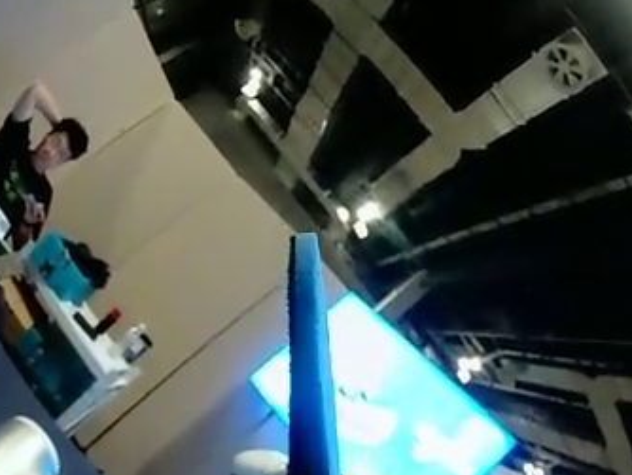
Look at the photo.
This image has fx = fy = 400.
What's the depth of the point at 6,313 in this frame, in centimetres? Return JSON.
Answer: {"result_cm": 119.5}
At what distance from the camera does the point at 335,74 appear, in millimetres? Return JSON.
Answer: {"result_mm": 5161}
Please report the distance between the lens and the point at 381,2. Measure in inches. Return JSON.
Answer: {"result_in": 155.2}
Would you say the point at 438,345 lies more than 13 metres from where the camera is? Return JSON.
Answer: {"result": false}
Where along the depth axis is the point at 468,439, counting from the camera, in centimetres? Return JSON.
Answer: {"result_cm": 132.0}
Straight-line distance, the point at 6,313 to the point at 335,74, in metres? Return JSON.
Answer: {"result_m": 4.885}
